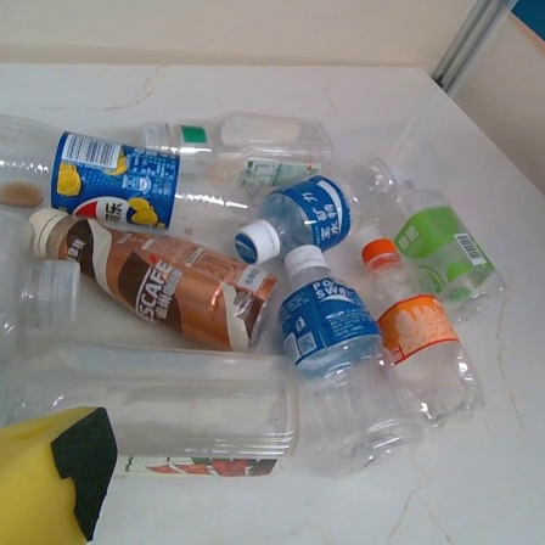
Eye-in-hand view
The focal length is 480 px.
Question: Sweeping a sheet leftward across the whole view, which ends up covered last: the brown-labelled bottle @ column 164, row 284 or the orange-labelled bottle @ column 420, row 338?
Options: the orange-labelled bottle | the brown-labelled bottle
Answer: the brown-labelled bottle

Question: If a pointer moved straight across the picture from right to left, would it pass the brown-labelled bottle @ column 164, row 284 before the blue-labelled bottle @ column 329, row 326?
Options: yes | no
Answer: no

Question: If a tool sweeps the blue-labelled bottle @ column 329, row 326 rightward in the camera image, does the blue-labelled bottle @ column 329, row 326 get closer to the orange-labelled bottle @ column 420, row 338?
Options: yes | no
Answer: yes

